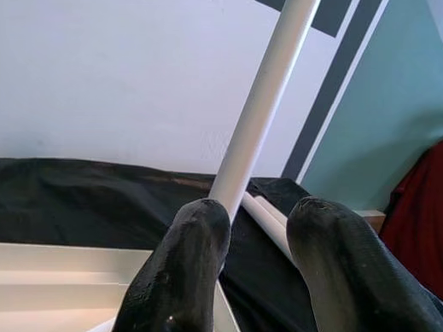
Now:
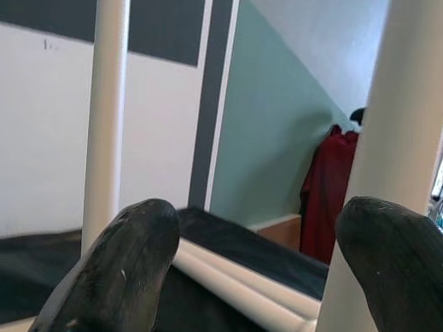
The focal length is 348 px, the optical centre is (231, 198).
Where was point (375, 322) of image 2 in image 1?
on the gripper
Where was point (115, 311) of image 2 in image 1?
on the gripper
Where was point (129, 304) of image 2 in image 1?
on the gripper
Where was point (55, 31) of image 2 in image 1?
out of view
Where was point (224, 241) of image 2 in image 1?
hidden
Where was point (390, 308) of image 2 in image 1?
on the gripper
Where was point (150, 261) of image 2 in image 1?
on the gripper
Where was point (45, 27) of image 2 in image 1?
out of view
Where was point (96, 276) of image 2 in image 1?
on the gripper
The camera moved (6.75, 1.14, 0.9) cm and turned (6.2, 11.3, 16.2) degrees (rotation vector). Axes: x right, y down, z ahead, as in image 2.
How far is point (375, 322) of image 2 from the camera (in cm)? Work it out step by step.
In image 1: it moves with the camera, so can't triangulate
Estimated depth: about 8.2 cm
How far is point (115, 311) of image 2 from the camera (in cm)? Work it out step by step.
In image 1: it moves with the camera, so can't triangulate
Estimated depth: about 6.0 cm
